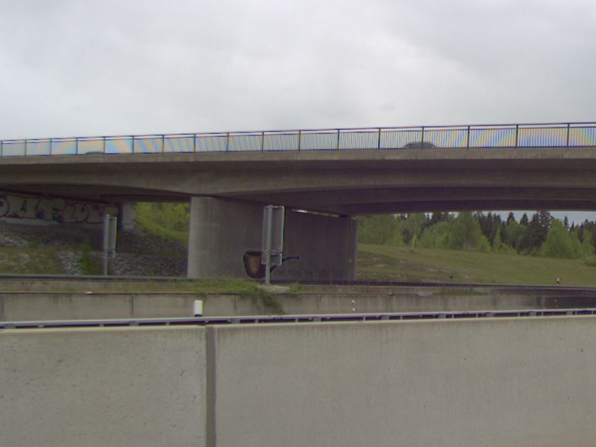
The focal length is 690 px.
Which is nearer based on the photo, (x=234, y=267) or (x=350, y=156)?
(x=350, y=156)

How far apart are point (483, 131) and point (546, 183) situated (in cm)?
407

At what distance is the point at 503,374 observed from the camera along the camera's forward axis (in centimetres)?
453

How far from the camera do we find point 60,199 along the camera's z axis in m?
63.2

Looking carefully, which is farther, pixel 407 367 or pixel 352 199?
pixel 352 199

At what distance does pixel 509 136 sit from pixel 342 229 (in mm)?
20141

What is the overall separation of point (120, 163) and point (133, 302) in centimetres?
2691

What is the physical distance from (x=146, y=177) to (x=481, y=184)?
23.4 metres

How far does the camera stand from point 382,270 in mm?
62584

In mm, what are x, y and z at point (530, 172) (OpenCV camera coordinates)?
(11753, -2586, 33979)

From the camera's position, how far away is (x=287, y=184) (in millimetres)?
42283

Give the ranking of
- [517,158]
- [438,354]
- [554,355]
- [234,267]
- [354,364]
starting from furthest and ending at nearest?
[234,267]
[517,158]
[554,355]
[438,354]
[354,364]

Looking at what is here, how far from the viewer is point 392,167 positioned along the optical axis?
38.4 metres

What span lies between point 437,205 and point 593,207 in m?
10.7

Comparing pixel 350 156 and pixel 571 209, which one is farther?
pixel 571 209

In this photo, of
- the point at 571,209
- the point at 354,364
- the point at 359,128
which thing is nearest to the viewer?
the point at 354,364

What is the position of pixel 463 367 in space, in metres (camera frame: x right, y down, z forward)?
(1.07, 0.90, 4.39)

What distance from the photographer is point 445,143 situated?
34662 millimetres

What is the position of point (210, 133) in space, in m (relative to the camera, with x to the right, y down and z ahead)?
(-4.91, -5.05, 43.12)

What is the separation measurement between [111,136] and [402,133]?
20.8m

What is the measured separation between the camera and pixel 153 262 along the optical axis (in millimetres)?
53626

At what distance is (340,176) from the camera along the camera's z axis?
40309 millimetres

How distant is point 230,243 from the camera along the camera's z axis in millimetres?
46185
